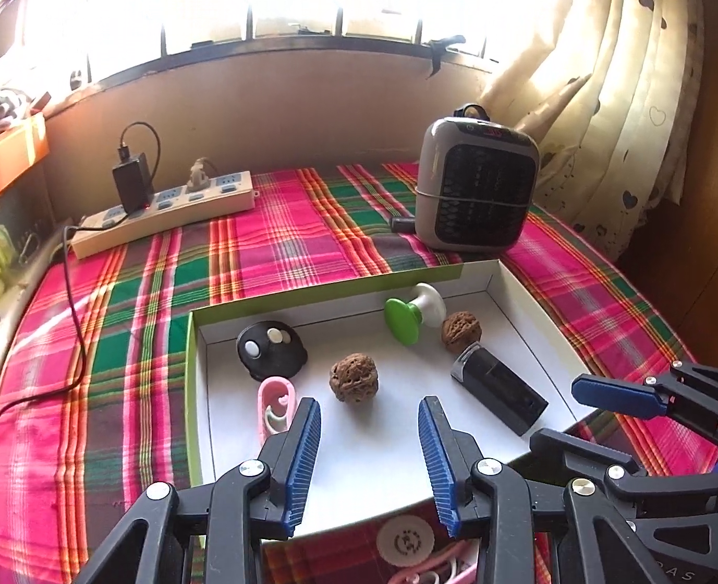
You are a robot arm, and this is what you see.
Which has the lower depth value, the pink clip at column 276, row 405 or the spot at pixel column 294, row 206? The pink clip at column 276, row 405 is closer to the camera.
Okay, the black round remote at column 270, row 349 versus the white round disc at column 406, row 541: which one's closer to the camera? The white round disc.
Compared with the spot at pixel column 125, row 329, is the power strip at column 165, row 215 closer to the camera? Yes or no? No
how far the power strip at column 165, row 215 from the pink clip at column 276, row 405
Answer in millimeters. About 285 mm.
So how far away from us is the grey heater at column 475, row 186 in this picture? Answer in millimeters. 263 mm, roughly.
